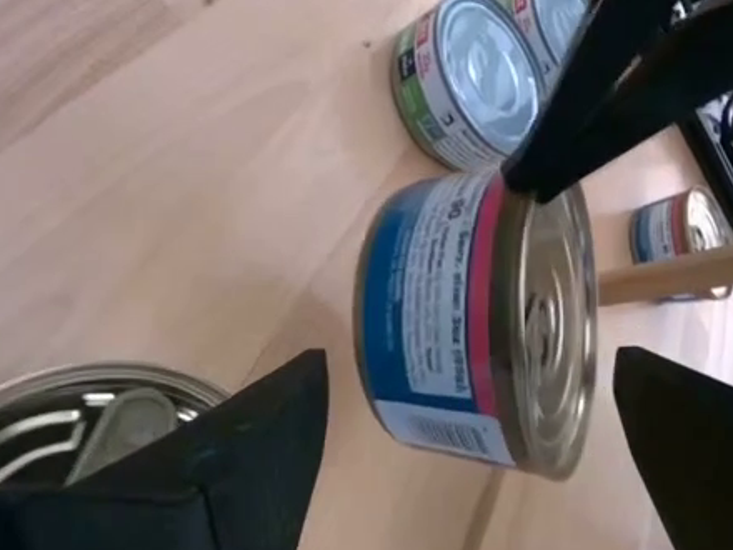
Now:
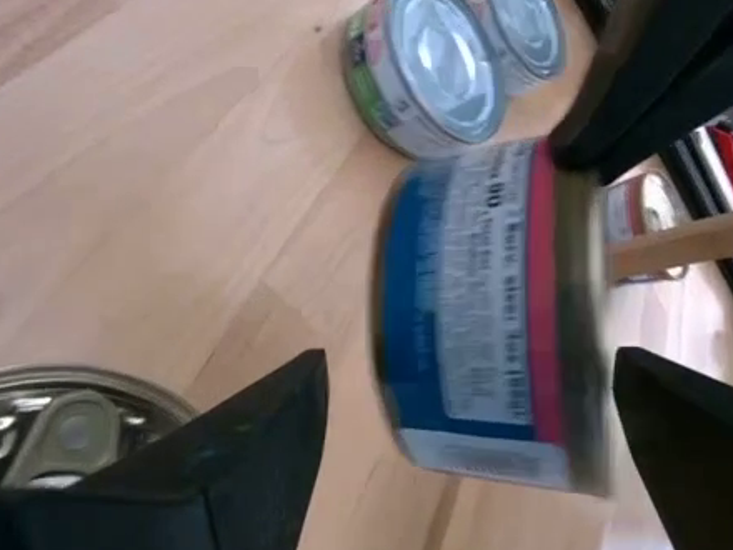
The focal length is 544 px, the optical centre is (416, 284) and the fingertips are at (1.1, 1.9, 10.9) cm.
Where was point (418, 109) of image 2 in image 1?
[464, 122]
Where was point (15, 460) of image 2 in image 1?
[83, 453]
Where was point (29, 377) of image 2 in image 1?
[97, 373]
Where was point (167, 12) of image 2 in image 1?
[228, 28]
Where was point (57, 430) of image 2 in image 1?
[120, 425]
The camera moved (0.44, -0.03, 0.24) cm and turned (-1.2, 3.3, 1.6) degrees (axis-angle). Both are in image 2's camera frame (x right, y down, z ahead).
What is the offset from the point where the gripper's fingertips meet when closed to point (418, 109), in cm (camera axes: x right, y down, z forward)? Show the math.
In image 1: (464, 122)
Lens distortion: small
Corrected for the turn = (464, 122) rotated by (1.2, -3.3, -1.6) degrees = (428, 109)
Parallax in x = 428 − 418 = 10 px
Pixels from centre = 428 − 416 = 12 px
Depth = (focal length × move right − pixels from centre × move ahead) / parallax = (544 × 0.44 − 12 × 0.24) / 10 = (239.36 − 2.88) / 10 = 236.48 / 10 = 23.6 cm
Right of the camera = (x − centre x) × depth / focal length = (418 − 416) × 23.6 / 544 = 0.1 cm
Down from the camera = (y − centre y) × depth / focal length = (109 − 284) × 23.6 / 544 = -7.6 cm
From the fingertips = (right, down, depth) − fingertips = (0.1, -7.6, 23.6) − (1.1, 1.9, 10.9) = (-1.0, -9.5, 12.7) cm
Between the fingers? no
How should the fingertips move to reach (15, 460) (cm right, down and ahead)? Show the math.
In image 1: (83, 453)
Lens distortion: small
Corrected for the turn = (83, 453) rotated by (1.2, -3.3, -1.6) degrees = (46, 457)
Parallax in x = 46 − 15 = 31 px
Pixels from centre = 46 − 416 = -370 px
Depth = (focal length × move right − pixels from centre × move ahead) / parallax = (544 × 0.44 − (-370) × 0.24) / 31 = (239.36 − (-88.8)) / 31 = 328.16 / 31 = 10.6 cm
Right of the camera = (x − centre x) × depth / focal length = (15 − 416) × 10.6 / 544 = -7.8 cm
Down from the camera = (y − centre y) × depth / focal length = (460 − 284) × 10.6 / 544 = 3.4 cm
From the fingertips = (right, down, depth) − fingertips = (-7.8, 3.4, 10.6) − (1.1, 1.9, 10.9) = (-8.9, 1.5, -0.3) cm
Between the fingers? no
